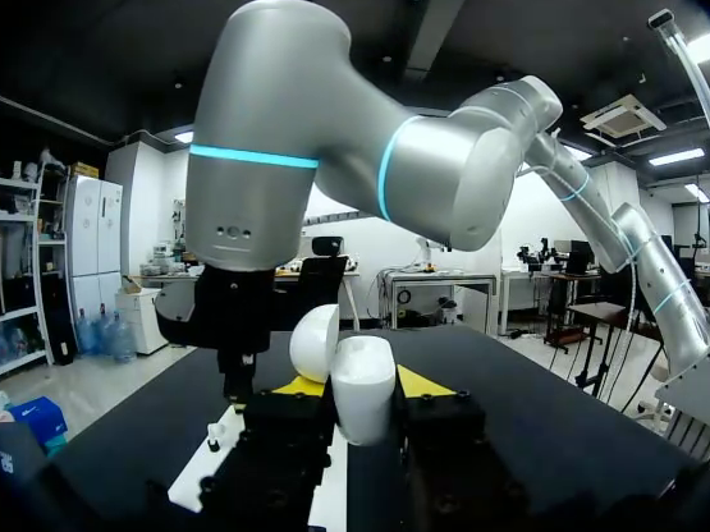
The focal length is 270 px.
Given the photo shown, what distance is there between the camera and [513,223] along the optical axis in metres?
3.098

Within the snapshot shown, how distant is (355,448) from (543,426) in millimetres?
229

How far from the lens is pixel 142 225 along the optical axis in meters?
2.721

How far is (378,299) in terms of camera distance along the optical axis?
313.7cm

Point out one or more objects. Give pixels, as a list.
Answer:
- case [363,390]

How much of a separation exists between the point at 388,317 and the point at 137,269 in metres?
3.150

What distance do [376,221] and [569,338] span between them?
261.7 cm

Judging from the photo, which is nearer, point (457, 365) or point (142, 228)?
point (457, 365)

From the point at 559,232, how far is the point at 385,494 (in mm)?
4231

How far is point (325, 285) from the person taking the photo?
2103mm

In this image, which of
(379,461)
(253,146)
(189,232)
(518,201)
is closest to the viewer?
(253,146)

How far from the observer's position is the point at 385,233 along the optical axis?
10.219 feet

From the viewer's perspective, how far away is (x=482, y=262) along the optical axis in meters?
2.849

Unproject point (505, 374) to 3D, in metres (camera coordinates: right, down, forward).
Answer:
(0.257, 0.187, 0.385)

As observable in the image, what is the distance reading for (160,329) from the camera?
0.626 feet

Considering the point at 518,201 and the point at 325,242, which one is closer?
the point at 325,242

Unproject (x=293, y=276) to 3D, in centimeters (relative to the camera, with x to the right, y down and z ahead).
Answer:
(-60.3, 10.6, 260.6)

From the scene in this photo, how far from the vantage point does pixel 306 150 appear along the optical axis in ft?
0.503
